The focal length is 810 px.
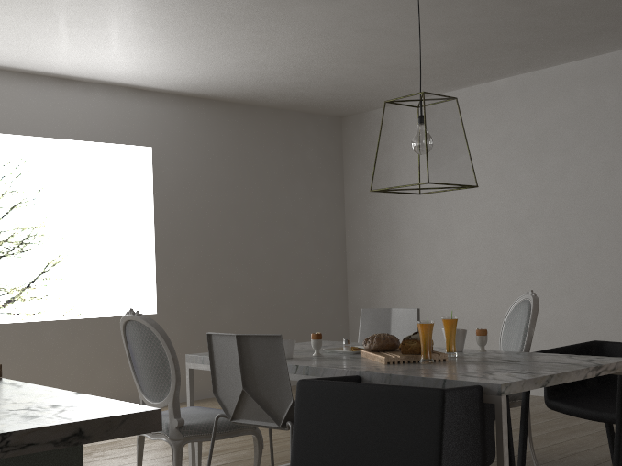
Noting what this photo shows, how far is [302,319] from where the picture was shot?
23.1 ft

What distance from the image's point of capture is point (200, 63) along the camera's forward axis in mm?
5465

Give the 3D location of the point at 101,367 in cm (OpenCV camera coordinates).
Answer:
(-150, 96, 576)

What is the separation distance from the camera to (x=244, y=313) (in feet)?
21.8

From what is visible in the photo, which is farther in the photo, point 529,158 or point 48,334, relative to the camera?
point 529,158

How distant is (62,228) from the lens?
6070 millimetres

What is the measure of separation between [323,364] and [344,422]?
25.7 inches

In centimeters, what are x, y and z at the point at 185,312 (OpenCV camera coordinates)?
(-97, 61, 626)

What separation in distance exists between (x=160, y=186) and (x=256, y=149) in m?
1.01

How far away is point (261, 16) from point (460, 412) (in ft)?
9.26

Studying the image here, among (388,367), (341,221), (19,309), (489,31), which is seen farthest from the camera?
(341,221)

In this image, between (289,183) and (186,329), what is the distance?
162 cm

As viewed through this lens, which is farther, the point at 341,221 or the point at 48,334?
the point at 341,221

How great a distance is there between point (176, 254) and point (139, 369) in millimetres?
3037

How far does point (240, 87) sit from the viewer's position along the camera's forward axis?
20.3ft

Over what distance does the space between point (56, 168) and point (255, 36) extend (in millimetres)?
2079

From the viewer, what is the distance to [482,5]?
448 cm

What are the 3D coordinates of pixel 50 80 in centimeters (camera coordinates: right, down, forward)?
(-180, -106, 566)

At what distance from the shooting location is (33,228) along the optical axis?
592cm

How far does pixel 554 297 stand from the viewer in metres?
5.85

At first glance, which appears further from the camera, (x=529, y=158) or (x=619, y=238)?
(x=529, y=158)

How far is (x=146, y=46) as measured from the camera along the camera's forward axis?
502cm

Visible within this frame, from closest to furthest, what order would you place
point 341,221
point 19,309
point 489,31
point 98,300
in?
1. point 489,31
2. point 19,309
3. point 98,300
4. point 341,221
